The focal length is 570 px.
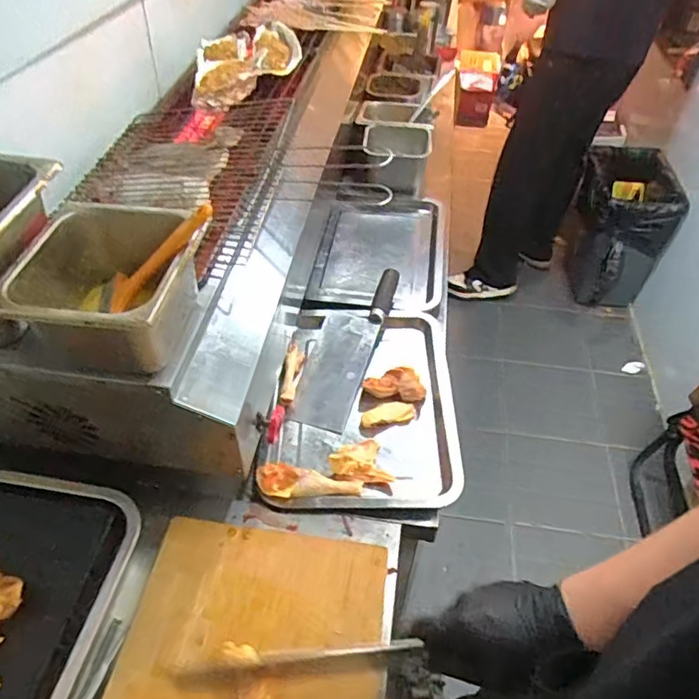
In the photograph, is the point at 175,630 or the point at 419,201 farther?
the point at 419,201

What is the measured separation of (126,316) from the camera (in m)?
0.48

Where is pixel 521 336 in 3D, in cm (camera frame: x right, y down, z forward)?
(61.5, -4.7, 204.5)

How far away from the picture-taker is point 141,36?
991mm

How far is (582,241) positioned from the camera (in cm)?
183.6

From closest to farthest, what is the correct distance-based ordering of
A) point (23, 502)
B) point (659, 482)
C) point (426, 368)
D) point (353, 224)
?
point (23, 502)
point (426, 368)
point (353, 224)
point (659, 482)

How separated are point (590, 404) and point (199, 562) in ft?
4.77

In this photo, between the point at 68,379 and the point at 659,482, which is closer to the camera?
the point at 68,379

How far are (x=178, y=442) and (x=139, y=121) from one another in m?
0.54

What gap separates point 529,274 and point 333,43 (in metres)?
1.23

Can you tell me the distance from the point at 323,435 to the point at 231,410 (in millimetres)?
215

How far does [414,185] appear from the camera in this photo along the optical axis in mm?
1198

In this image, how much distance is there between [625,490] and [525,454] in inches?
10.41

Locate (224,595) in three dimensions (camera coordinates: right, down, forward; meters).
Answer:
(-0.134, 0.262, 0.611)

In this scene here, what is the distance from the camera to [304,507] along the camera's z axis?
27.20 inches

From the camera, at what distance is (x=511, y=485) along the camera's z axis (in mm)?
1578

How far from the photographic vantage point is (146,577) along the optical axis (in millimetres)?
624

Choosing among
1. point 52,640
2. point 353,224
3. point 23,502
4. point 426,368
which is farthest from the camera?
point 353,224

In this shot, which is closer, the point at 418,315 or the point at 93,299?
the point at 93,299

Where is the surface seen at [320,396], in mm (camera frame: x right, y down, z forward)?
(-42, 67, 823)

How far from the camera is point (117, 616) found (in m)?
0.59

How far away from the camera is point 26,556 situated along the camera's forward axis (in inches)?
23.12

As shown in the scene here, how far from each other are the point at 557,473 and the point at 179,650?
1.25m
